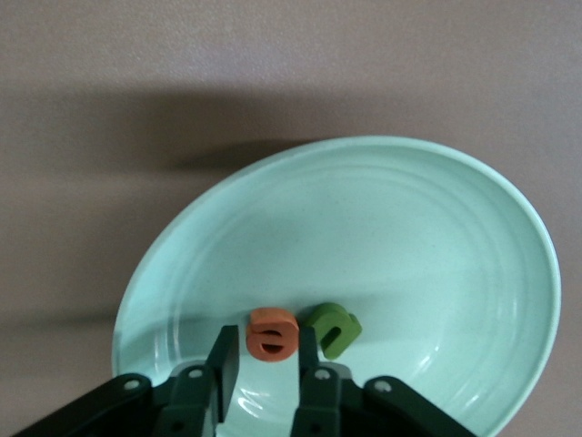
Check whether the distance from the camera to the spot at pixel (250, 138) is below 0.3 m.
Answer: Yes
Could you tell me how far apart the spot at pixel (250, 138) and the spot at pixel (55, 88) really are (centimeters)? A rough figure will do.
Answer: 7 cm
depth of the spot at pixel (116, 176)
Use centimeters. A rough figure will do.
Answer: 14 cm
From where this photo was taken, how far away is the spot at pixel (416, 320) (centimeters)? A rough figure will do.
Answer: 18 cm
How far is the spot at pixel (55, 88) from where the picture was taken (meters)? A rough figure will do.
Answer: 0.13 m
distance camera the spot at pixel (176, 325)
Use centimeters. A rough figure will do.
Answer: 16 cm
